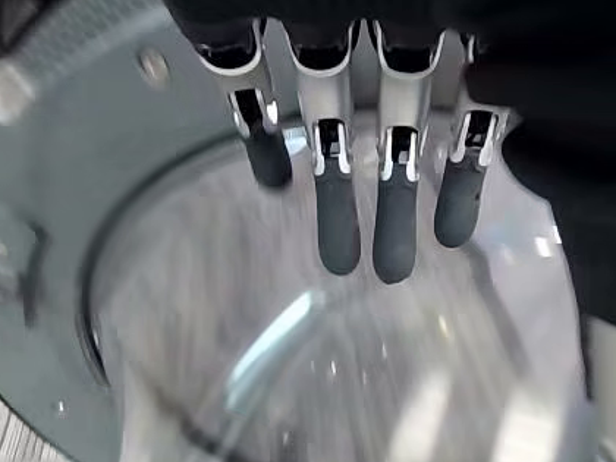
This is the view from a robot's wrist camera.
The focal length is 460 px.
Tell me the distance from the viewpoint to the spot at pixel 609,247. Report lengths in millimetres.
roughly 61 mm

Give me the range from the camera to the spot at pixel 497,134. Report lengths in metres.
roughly 0.127 m

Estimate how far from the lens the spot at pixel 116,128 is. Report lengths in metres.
roughly 0.223 m

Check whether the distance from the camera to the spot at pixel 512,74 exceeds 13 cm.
no

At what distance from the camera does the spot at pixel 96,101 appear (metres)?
roughly 0.215 m

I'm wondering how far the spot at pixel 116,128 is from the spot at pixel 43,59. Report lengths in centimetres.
roughly 3.7 cm

